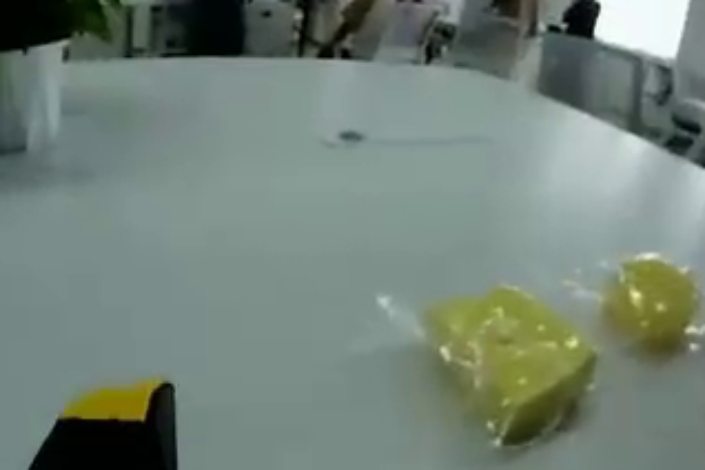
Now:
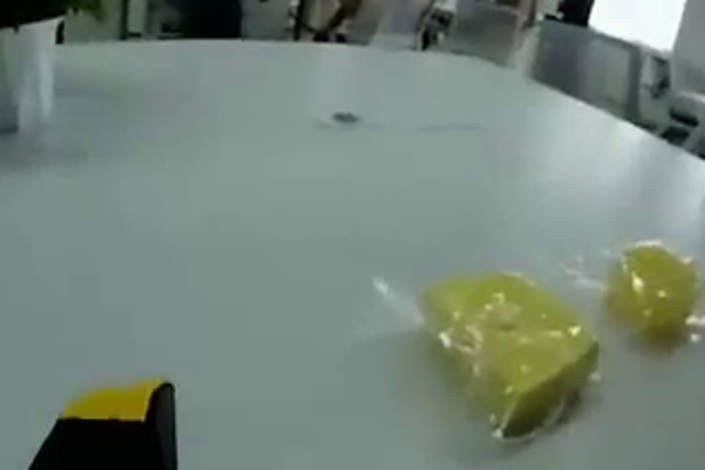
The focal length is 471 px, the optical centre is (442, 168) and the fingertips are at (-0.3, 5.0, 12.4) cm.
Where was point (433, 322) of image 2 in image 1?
[433, 336]
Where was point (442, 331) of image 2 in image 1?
[442, 345]
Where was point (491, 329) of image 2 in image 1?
[489, 344]
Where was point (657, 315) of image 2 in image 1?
[654, 327]
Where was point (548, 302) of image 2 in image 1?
[545, 314]
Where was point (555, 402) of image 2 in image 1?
[552, 412]
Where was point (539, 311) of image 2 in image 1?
[536, 323]
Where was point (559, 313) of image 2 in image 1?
[556, 325]
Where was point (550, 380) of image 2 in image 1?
[547, 392]
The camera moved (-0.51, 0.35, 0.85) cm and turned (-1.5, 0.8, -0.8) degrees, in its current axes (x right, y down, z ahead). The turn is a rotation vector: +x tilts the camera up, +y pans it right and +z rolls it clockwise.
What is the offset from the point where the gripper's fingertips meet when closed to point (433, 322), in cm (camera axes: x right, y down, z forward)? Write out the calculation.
In image 1: (433, 336)
Lens distortion: small
Without the rotation = (433, 336) rotated by (1.5, -0.8, 0.8) degrees = (424, 322)
Shift in x = 424 - 433 = -9 px, too small to triangulate
Depth by eye ≈ 26.1 cm
Right of the camera ≈ -0.5 cm
Down from the camera ≈ 8.9 cm
Offset = (right, down, depth) - fingertips = (-0.5, 8.9, 26.1) - (-0.3, 5.0, 12.4) = (-0.2, 3.9, 13.7) cm
Would closing now pinch that exact spot? no
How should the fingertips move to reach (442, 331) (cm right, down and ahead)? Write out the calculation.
In image 1: (442, 345)
Lens distortion: small
Without the rotation = (442, 345) rotated by (1.5, -0.8, 0.8) degrees = (433, 331)
Shift in x = 433 - 442 = -9 px, too small to triangulate
Depth by eye ≈ 25.4 cm
Right of the camera ≈ 0.0 cm
Down from the camera ≈ 9.2 cm
Offset = (right, down, depth) - fingertips = (0.0, 9.2, 25.4) - (-0.3, 5.0, 12.4) = (0.3, 4.2, 13.0) cm
Would closing now pinch that exact spot? no
